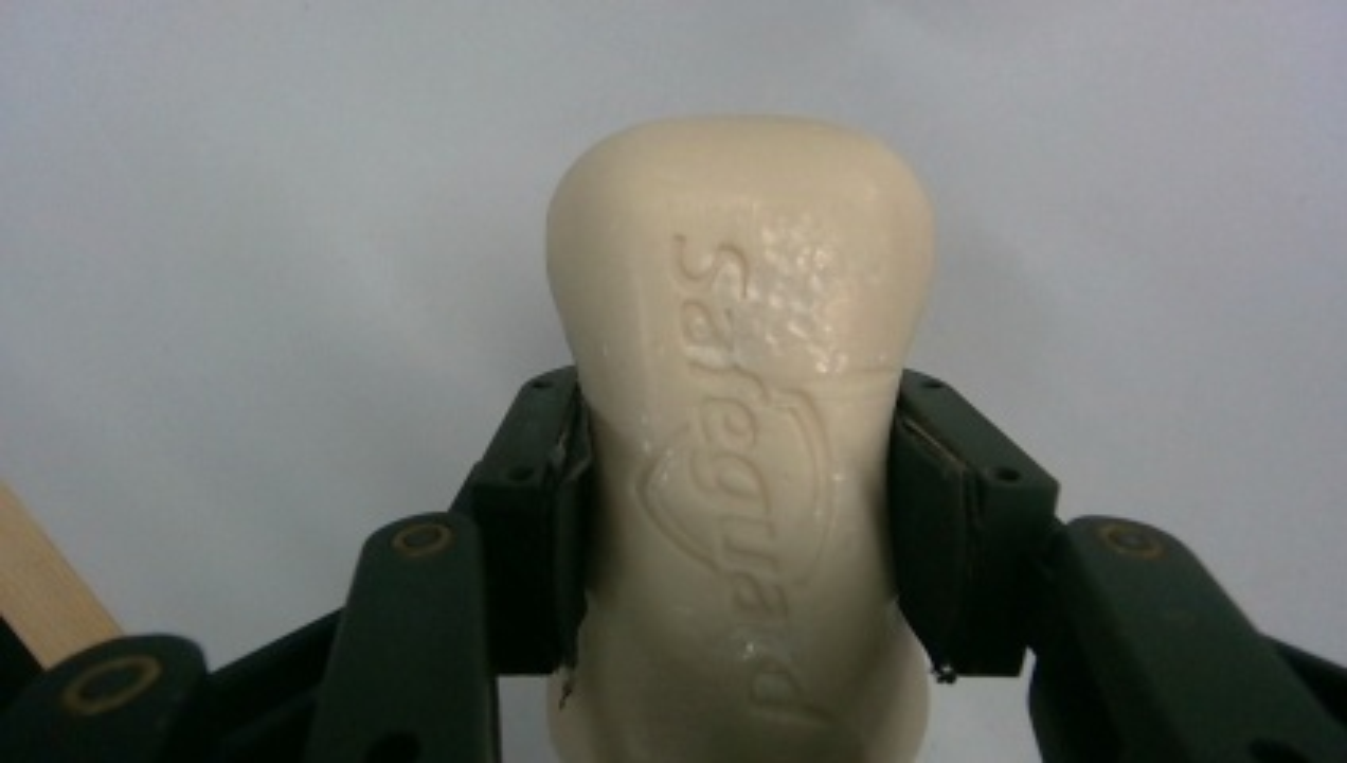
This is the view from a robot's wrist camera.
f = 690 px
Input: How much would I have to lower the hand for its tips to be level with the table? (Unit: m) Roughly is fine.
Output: I'd estimate 0.06 m.
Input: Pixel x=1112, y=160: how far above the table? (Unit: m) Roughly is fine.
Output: Its height is 0.00 m.
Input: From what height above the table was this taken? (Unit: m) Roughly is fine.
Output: The camera is at 0.17 m.
